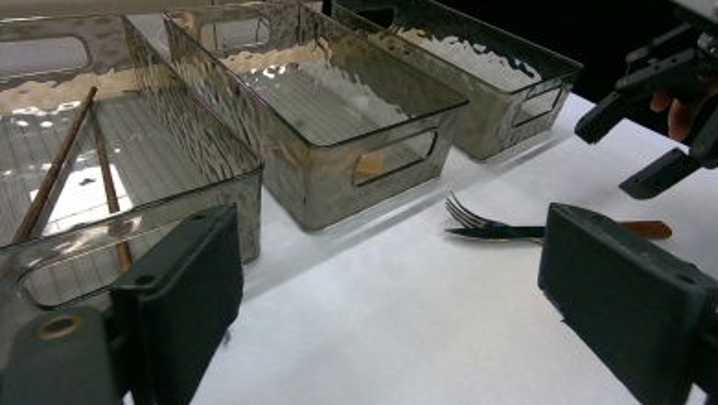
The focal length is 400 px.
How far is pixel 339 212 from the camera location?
11.58 inches

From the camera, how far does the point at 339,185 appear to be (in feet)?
0.90

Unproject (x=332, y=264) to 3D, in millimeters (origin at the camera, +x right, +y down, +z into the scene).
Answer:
(-18, 42, 274)

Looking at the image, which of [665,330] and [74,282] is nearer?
[665,330]

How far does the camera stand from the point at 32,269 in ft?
0.55

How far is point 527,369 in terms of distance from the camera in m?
0.23

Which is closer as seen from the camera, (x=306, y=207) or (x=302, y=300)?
(x=302, y=300)

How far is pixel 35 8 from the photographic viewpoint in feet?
3.40

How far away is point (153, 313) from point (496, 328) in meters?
0.23

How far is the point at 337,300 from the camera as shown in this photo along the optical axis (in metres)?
0.25

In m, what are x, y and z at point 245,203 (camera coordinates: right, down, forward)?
(-0.064, 0.000, 0.225)

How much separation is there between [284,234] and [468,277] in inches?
5.28

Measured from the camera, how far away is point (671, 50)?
27.9 cm

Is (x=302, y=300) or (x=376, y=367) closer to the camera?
(x=376, y=367)

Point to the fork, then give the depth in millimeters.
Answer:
(472,218), 327 millimeters

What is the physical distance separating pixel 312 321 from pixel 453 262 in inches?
4.45

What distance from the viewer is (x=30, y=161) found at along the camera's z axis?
0.30m

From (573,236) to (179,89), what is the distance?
28.7 centimetres
